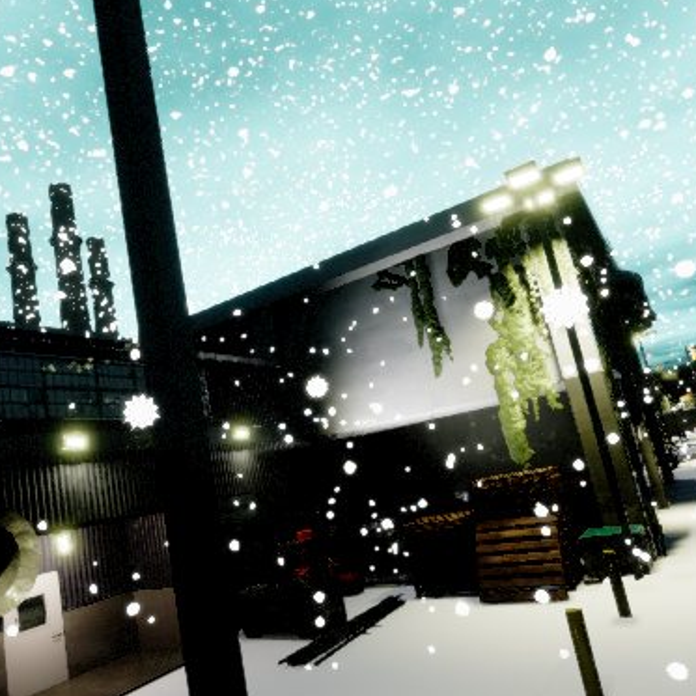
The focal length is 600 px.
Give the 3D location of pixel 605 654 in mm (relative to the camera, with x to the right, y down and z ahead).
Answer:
(3961, 4821, 9722)

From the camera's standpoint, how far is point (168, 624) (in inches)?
567

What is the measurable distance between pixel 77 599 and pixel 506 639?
9.80 metres

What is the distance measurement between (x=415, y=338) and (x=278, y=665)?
11075 millimetres

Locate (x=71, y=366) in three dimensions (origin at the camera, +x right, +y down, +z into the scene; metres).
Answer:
(-6.46, 0.45, 13.20)

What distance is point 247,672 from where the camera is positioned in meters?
11.8

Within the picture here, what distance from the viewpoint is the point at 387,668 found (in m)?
10.9

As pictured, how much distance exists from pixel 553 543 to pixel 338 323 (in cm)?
1007

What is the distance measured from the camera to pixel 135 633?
48.5 feet

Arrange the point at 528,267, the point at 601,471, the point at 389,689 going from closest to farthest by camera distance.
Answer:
the point at 389,689 < the point at 601,471 < the point at 528,267

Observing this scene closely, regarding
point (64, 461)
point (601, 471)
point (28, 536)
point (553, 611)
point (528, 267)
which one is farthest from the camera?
point (528, 267)

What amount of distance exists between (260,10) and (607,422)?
42.4 ft

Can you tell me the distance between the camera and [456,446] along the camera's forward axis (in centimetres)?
2298

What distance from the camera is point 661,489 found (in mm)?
24784

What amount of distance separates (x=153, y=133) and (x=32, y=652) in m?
13.7

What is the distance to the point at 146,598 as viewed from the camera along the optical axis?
48.7 ft

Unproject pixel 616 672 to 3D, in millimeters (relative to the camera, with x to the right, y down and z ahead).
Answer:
(3797, 4695, 8934)

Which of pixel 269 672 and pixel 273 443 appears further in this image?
pixel 273 443

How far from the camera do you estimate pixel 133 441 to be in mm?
14023

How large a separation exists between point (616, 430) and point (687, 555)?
345cm

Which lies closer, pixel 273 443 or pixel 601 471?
pixel 601 471

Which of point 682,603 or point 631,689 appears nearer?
point 631,689

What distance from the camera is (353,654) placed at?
12.1 m
